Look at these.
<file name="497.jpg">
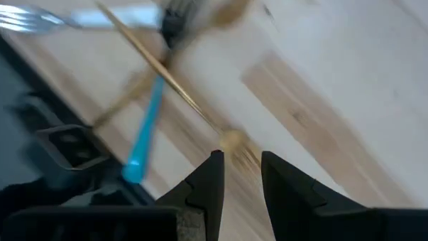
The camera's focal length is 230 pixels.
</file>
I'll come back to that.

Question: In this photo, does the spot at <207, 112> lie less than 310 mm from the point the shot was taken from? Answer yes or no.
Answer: yes

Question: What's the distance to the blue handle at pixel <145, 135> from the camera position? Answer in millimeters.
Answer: roughly 216 mm

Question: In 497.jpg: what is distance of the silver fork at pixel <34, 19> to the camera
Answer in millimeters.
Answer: roughly 229 mm

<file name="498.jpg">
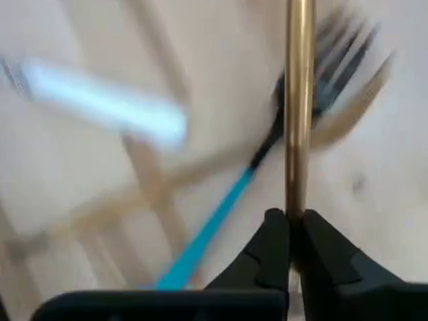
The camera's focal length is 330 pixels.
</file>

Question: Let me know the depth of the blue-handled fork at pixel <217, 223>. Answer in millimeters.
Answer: roughly 163 mm

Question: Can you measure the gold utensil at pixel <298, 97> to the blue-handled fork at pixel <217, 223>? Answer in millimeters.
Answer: roughly 87 mm

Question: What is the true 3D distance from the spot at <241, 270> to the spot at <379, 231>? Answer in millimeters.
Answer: roughly 112 mm

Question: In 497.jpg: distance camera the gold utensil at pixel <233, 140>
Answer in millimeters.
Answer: roughly 206 mm

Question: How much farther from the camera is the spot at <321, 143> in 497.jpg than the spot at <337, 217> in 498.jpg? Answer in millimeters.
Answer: 43 mm

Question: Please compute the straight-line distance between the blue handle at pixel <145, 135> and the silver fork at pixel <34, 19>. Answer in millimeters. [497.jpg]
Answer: roughly 157 mm

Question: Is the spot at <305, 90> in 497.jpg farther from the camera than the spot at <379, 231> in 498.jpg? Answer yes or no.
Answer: yes

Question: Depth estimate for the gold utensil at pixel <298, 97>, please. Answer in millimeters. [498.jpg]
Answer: roughly 95 mm

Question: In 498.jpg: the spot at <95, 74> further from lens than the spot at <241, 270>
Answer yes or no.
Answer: yes

